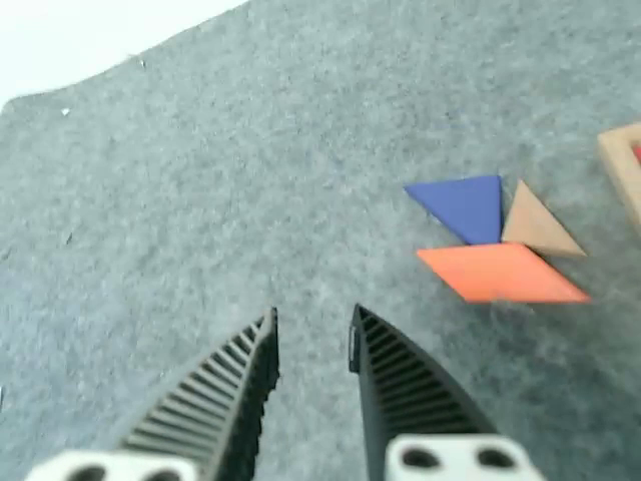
**Question:** whether the spot at <232, 89> is farther from the viewer than the spot at <136, 324>
Yes or no?
**Answer:** Yes.

**Question:** How much more distant than the spot at <596, 389> is the spot at <282, 33>, in mm?
**Answer:** 152 millimeters.

**Question:** The spot at <561, 183> vs the spot at <577, 400>: is the first one nearer the camera? Yes or no?
**Answer:** No.

**Question:** Can you tell how far the spot at <622, 261> is from the camera, in mm?
**Answer:** 184 millimeters.

